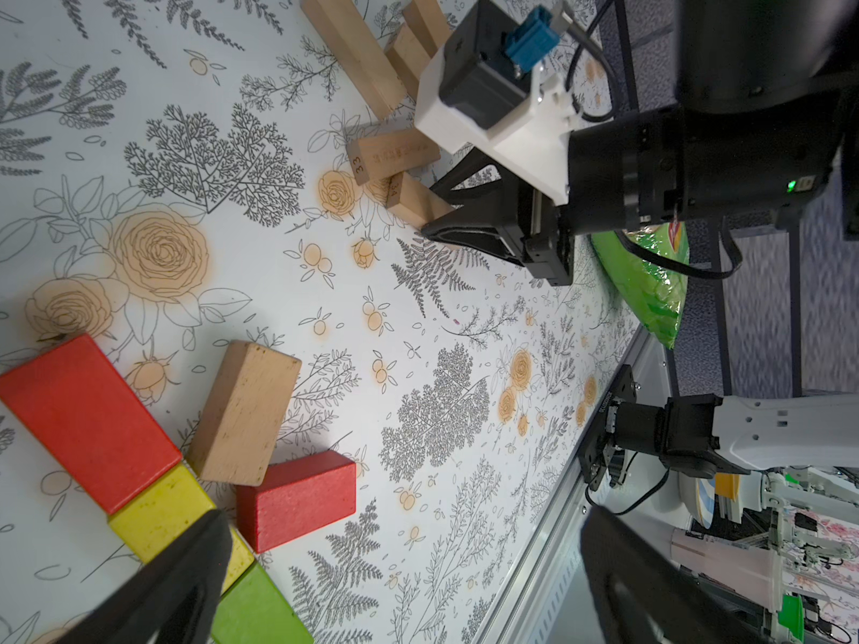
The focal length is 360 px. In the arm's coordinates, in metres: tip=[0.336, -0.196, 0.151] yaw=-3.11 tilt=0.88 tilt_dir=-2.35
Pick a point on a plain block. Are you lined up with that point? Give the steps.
Plain block: at (253, 385)
Spot straight below the gripper: (257, 448)
Gap right in the image ≈ -0.003 m
Gap up in the image ≈ 0.027 m
Image right, in the arm's axes = (cos(yaw), sin(yaw)) = (cos(-3.11), sin(-3.11)) = (-1.000, -0.032)
Image up, in the arm's axes = (-sin(yaw), cos(yaw)) = (0.032, -1.000)
Move = gap right × image right + gap up × image up = -0.003 × (-1.000, -0.032) + 0.027 × (0.032, -1.000) = (0.004, -0.027) m
Goal = tip + move = (0.336, -0.196) + (0.004, -0.027) = (0.340, -0.223) m
Length of the move = √(0.004² + (-0.027)²) = 0.027 m
Lined up (within 0.02 m)? 0.027 ≥ 0.02, so no
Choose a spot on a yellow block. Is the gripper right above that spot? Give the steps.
Yellow block: at (171, 504)
Spot straight below the gripper: (257, 448)
Gap right in the image ≈ -0.034 m
Gap up in the image ≈ -0.016 m
Image right, in the arm's axes = (cos(yaw), sin(yaw)) = (cos(-3.11), sin(-3.11)) = (-1.000, -0.032)
Image up, in the arm's axes = (-sin(yaw), cos(yaw)) = (0.032, -1.000)
Move = gap right × image right + gap up × image up = -0.034 × (-1.000, -0.032) + (-0.016) × (0.032, -1.000) = (0.033, 0.017) m
Goal = tip + move = (0.336, -0.196) + (0.033, 0.017) = (0.369, -0.179) m
Length of the move = √(0.033² + 0.017²) = 0.037 m
Lined up (within 0.02 m)? 0.037 ≥ 0.02, so no
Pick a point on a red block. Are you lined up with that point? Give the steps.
Red block: at (67, 394)
Spot straight below the gripper: (257, 448)
Gap right in the image ≈ -0.068 m
Gap up in the image ≈ 0.028 m
Image right, in the arm's axes = (cos(yaw), sin(yaw)) = (cos(-3.11), sin(-3.11)) = (-1.000, -0.032)
Image up, in the arm's axes = (-sin(yaw), cos(yaw)) = (0.032, -1.000)
Move = gap right × image right + gap up × image up = -0.068 × (-1.000, -0.032) + 0.028 × (0.032, -1.000) = (0.069, -0.026) m
Goal = tip + move = (0.336, -0.196) + (0.069, -0.026) = (0.405, -0.222) m
Length of the move = √(0.069² + (-0.026)²) = 0.074 m
Lined up (within 0.02 m)? 0.074 ≥ 0.02, so no
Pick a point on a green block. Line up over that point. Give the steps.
Green block: at (257, 618)
Spot straight below the gripper: (257, 448)
Gap right in the image ≈ 0.005 m
Gap up in the image ≈ -0.075 m
Image right, in the arm's axes = (cos(yaw), sin(yaw)) = (cos(-3.11), sin(-3.11)) = (-1.000, -0.032)
Image up, in the arm's axes = (-sin(yaw), cos(yaw)) = (0.032, -1.000)
Move = gap right × image right + gap up × image up = 0.005 × (-1.000, -0.032) + (-0.075) × (0.032, -1.000) = (-0.007, 0.075) m
Goal = tip + move = (0.336, -0.196) + (-0.007, 0.075) = (0.329, -0.121) m
Length of the move = √((-0.007)² + 0.075²) = 0.075 m
Lined up before moving (within 0.02 m)? 0.075 ≥ 0.02, so no
